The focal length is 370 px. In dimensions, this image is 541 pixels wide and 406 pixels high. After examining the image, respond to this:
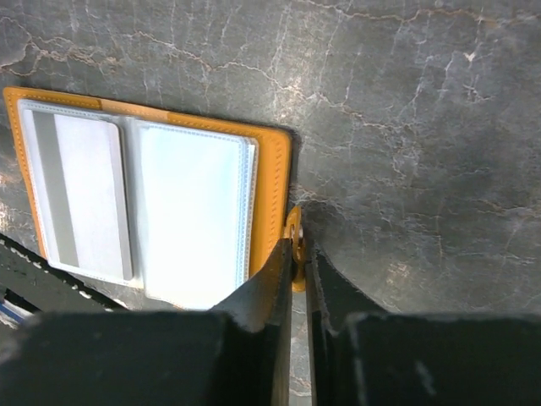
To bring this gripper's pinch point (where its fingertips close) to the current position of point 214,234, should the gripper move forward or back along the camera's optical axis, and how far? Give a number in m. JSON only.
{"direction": "forward", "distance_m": 0.026}

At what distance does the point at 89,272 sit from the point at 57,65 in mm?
111

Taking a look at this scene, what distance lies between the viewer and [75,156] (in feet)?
0.619

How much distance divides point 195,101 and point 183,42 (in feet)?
0.080

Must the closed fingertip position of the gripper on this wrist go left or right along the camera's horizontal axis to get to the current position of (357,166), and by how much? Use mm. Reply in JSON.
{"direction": "right", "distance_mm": 22}

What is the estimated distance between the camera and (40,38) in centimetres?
19.0

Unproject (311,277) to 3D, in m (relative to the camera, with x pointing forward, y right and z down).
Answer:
(0.101, 0.012, 0.021)

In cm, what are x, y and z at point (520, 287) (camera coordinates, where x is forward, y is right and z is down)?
(13.0, 9.5, 3.2)

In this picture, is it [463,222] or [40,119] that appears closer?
[463,222]

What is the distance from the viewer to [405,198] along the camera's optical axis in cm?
13.9

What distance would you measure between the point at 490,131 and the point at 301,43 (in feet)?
0.247

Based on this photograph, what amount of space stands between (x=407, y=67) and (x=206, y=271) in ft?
0.421

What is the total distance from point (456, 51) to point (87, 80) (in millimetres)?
167

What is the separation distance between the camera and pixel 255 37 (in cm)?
14.3

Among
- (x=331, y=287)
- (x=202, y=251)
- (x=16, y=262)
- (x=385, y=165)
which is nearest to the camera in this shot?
(x=331, y=287)

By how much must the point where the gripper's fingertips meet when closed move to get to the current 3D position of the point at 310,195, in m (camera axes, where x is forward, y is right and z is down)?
(0.006, 0.005, -0.020)

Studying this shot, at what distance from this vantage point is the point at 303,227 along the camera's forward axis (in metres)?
0.161

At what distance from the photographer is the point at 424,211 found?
0.137 meters

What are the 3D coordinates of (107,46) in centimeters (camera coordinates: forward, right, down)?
(17.5, -7.4, -7.2)

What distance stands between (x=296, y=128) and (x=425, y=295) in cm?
8.8

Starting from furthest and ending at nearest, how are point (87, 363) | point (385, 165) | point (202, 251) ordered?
point (202, 251)
point (385, 165)
point (87, 363)

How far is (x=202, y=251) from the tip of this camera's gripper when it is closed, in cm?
5.5

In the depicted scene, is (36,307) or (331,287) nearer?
(331,287)

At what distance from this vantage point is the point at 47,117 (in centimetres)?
18.7

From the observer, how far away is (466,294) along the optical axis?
0.460ft

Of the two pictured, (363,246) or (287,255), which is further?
(363,246)

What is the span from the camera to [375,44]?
126 mm
